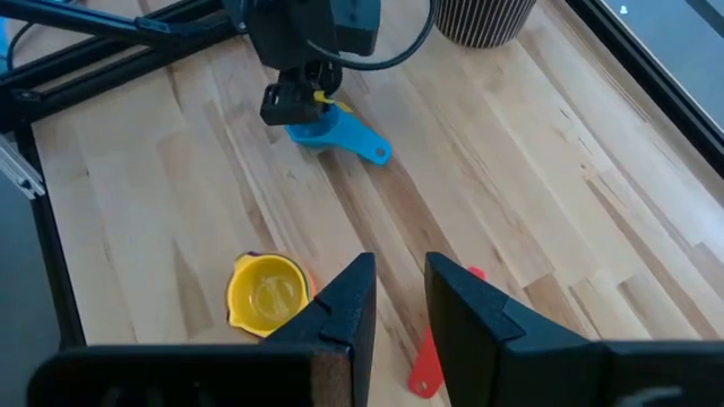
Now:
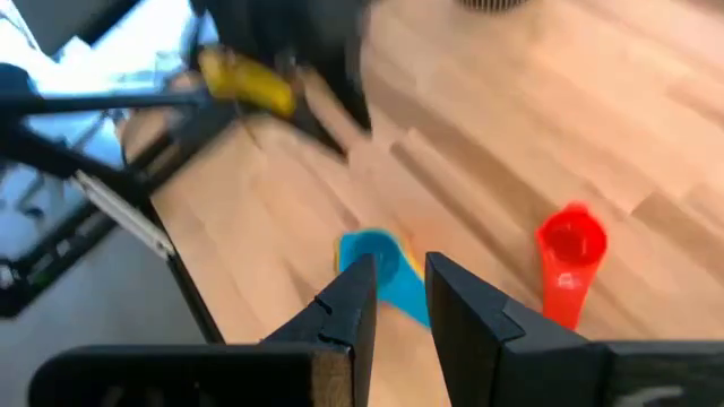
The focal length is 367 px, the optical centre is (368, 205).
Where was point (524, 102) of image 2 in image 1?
[463, 149]
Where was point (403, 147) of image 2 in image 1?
[335, 158]
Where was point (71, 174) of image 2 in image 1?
out of view
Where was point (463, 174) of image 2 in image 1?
[384, 204]
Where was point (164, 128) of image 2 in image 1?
[71, 46]
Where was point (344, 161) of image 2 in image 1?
[269, 152]
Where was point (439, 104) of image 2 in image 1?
[383, 123]
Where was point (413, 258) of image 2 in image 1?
[309, 276]
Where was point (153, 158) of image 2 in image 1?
[47, 77]
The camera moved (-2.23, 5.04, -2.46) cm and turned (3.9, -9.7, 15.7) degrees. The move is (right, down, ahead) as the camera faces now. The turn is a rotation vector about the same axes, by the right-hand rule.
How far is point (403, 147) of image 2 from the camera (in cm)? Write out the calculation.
In image 1: (335, 158)
Lens distortion: small
Corrected for the turn = (335, 158) rotated by (-3.9, 9.7, -15.7) degrees = (389, 185)
Disparity in y = 185 - 147 = 38 px
Pixels from centre = 185 - 205 = -20 px
Depth = (focal length * move down - pixels from centre * move ahead) / disparity = (367 * 5.04 - (-20) * (-2.46)) / 38 = (1849.68 - 49.2) / 38 = 1800.48 / 38 = 47.4 cm
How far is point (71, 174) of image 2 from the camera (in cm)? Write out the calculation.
In image 1: out of view, so can't triangulate
Depth by eye ~ 47.4 cm
